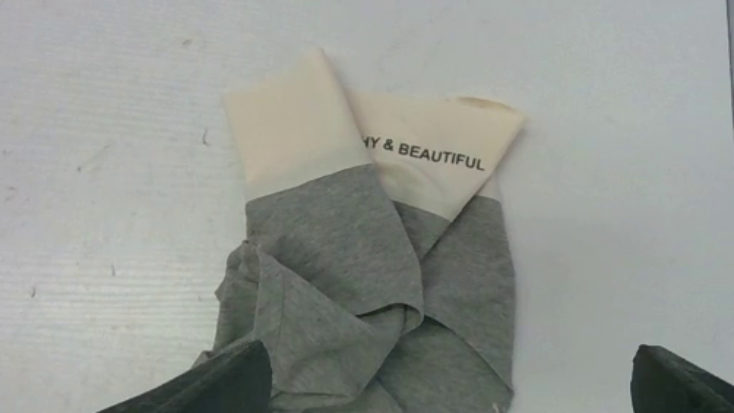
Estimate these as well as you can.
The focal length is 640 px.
Q: Is the separation between the pale beige strip and the tool tip below 440 mm?
A: Yes.
Q: Is the separation between the grey fabric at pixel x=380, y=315 and the tool tip below 240 mm?
A: Yes.
